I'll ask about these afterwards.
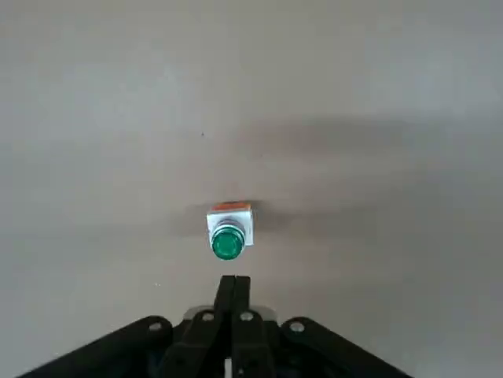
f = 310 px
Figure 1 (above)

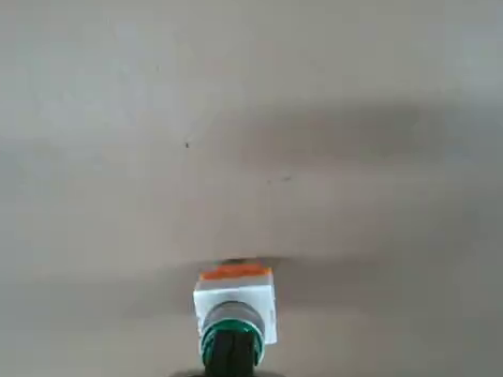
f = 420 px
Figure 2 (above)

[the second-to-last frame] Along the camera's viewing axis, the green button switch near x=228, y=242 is 22.0 centimetres out.
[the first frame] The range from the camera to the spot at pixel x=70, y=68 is 26.2 centimetres.
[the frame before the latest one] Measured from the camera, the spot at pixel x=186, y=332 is 10.0 centimetres away.
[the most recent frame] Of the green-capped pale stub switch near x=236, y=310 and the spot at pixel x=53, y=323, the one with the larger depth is the spot at pixel x=53, y=323.
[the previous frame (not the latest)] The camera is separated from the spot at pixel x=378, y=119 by 27.4 centimetres.
